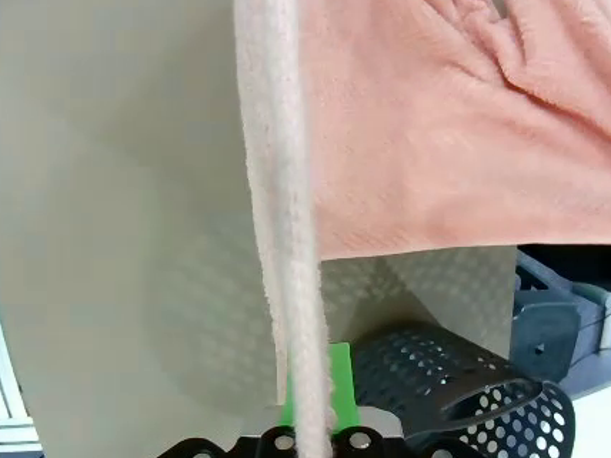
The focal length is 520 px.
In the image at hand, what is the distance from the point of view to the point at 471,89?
46.8 cm

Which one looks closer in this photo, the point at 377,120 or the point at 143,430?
the point at 377,120

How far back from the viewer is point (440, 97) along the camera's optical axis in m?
0.475

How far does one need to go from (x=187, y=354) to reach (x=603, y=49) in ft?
1.714

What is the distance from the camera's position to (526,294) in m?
1.271

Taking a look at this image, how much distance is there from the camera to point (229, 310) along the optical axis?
535 mm

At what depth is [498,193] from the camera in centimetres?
47.3

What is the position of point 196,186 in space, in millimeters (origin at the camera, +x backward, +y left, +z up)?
(-501, 107, 42)

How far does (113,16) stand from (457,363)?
0.452m

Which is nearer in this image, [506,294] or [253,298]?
[253,298]

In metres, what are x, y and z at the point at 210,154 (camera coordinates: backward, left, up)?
(-0.497, 0.092, 0.073)

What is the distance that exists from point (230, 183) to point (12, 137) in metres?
0.225

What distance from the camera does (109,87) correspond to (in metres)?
0.460

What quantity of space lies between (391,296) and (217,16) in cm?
35.3

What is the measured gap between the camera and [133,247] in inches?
19.56

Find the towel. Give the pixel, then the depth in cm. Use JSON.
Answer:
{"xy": [441, 107], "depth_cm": 47.6}

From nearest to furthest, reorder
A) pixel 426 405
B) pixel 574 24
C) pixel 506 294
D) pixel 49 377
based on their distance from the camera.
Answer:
1. pixel 426 405
2. pixel 574 24
3. pixel 49 377
4. pixel 506 294

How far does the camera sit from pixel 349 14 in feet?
1.520
